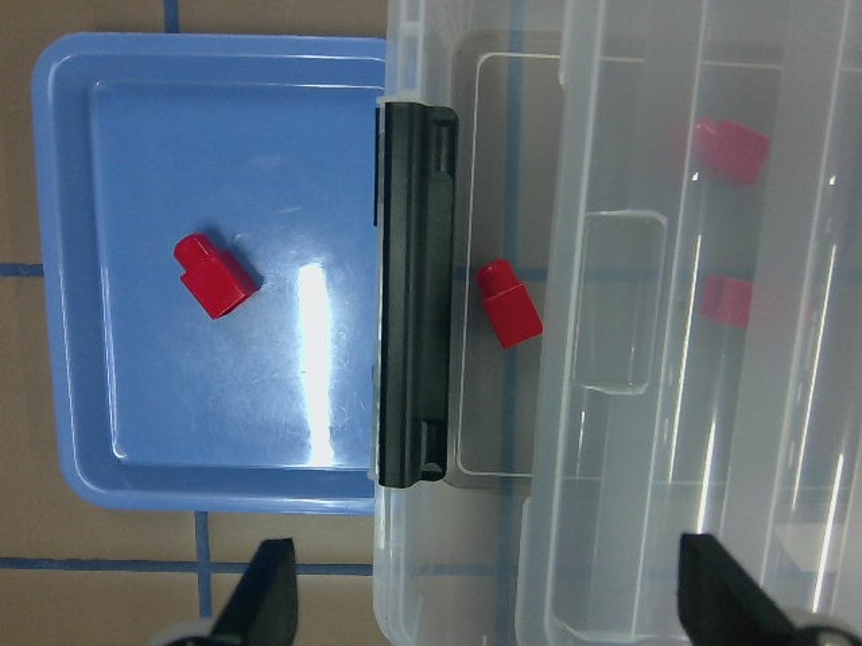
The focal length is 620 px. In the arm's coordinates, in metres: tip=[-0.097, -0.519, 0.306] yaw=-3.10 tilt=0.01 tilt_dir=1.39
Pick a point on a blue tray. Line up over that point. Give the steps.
Blue tray: at (232, 137)
Going straight down, the gripper lands at: (455, 352)
Gap right in the picture ≈ -0.155 m
Gap up in the picture ≈ 0.158 m
Picture right, in the arm's axes = (cos(yaw), sin(yaw)) = (cos(-3.10), sin(-3.10)) = (-0.999, -0.042)
Picture up, in the arm's axes = (-sin(yaw), cos(yaw)) = (0.042, -0.999)
Move = gap right * picture right + gap up * picture up = -0.155 * (-0.999, -0.042) + 0.158 * (0.042, -0.999) = (0.161, -0.151) m
Target = tip + move = (-0.097, -0.519) + (0.161, -0.151) = (0.064, -0.670) m
Length of the move = sqrt(0.161^2 + (-0.151)^2) = 0.221 m
Lined up before moving (within 0.02 m)? 0.221 >= 0.02, so no
